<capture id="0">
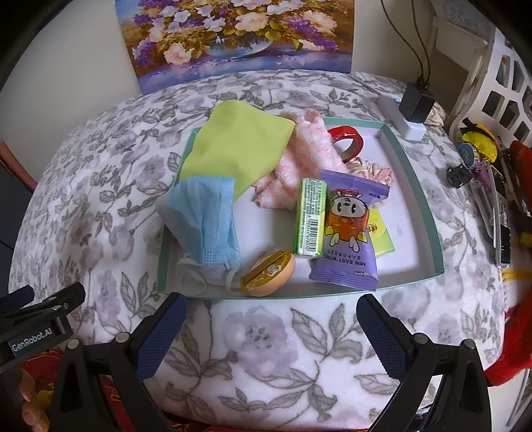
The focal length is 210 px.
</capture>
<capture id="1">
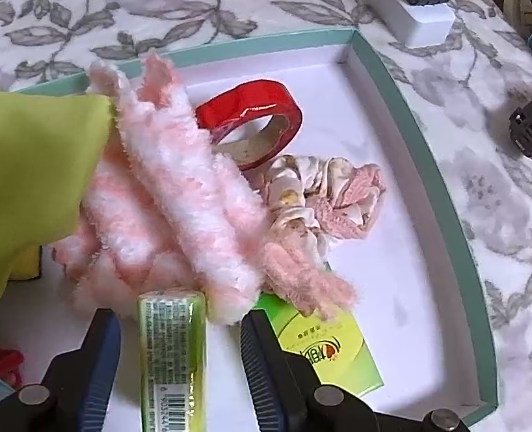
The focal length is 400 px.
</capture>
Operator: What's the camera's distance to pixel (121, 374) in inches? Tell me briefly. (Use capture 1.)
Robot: It's roughly 6.8 inches from the lens.
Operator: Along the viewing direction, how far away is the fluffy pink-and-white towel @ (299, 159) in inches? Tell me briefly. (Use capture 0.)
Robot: 8.4 inches, roughly.
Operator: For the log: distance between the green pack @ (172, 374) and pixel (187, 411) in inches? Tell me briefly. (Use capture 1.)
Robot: About 0.6 inches apart.
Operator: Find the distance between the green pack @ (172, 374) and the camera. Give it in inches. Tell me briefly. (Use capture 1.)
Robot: That's 5.0 inches.
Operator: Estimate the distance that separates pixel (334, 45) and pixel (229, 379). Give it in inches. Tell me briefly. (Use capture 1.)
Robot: Looks like 8.2 inches.
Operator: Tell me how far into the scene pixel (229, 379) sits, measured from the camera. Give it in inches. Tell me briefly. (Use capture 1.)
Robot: Approximately 7.1 inches.
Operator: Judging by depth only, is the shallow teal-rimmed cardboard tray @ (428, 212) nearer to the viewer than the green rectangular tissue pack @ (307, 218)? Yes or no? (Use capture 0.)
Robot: No.
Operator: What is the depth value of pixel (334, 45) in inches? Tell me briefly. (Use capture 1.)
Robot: It's about 9.5 inches away.
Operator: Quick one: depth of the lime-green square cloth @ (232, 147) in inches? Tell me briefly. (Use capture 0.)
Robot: Maybe 7.0 inches.
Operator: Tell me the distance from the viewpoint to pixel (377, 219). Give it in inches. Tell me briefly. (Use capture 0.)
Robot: The depth is 7.3 inches.
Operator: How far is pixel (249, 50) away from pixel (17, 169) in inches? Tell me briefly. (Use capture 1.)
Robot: The distance is about 6.0 inches.
